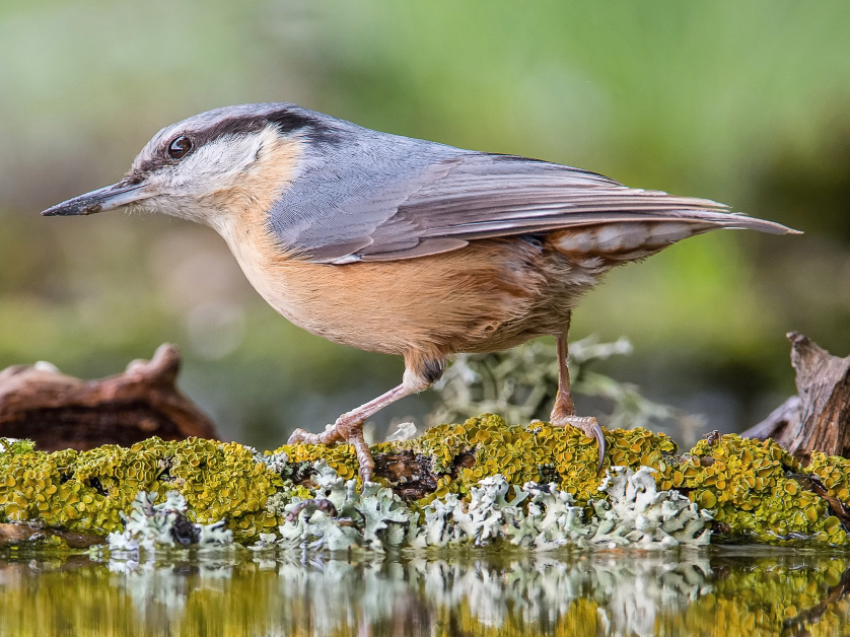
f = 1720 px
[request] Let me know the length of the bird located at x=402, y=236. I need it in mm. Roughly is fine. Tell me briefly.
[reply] Estimated 132 millimetres.
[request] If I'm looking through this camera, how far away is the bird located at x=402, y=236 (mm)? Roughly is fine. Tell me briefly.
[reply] 302 millimetres from the camera.
